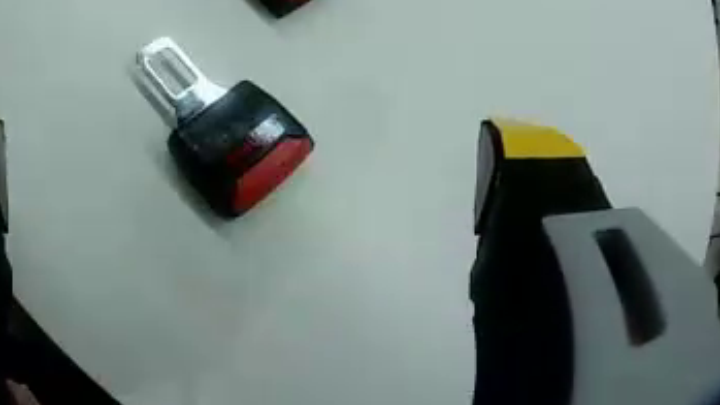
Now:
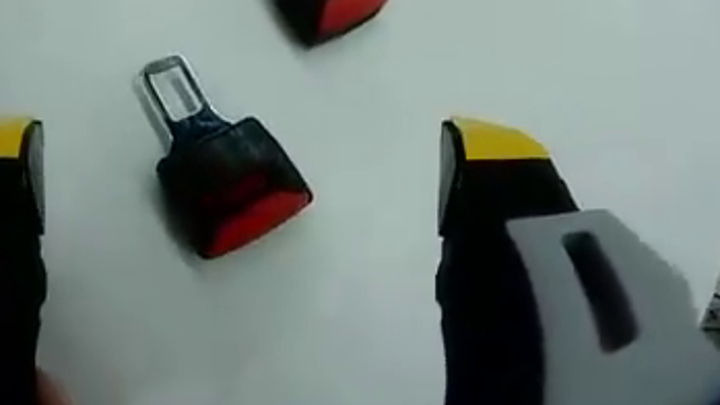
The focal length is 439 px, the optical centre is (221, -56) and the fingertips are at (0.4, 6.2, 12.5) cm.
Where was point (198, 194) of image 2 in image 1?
[210, 159]
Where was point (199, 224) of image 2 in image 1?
[215, 188]
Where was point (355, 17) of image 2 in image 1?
out of view
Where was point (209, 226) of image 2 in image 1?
[226, 188]
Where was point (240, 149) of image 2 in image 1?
[241, 112]
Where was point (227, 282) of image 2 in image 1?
[250, 235]
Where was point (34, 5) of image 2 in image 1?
[16, 15]
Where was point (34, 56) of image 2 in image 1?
[24, 60]
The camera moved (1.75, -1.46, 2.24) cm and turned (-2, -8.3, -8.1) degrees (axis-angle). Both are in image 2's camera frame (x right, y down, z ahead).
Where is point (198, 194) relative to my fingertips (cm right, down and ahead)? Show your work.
In image 1: (210, 159)
Lens distortion: too large to triangulate
Depth by eye: about 15.0 cm
Right of the camera: about -0.9 cm
Down from the camera: about 9.6 cm
From the fingertips = (right, down, depth) - fingertips = (-0.9, 9.6, 15.0) - (0.4, 6.2, 12.5) = (-1.3, 3.4, 2.5) cm
Is that point where the fingertips would close? no
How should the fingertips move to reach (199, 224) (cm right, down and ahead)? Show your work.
In image 1: (215, 188)
Lens distortion: too large to triangulate
Depth by eye: about 14.5 cm
Right of the camera: about -0.9 cm
Down from the camera: about 10.8 cm
From the fingertips = (right, down, depth) - fingertips = (-0.9, 10.8, 14.5) - (0.4, 6.2, 12.5) = (-1.3, 4.6, 2.0) cm
Is that point where the fingertips would close? no
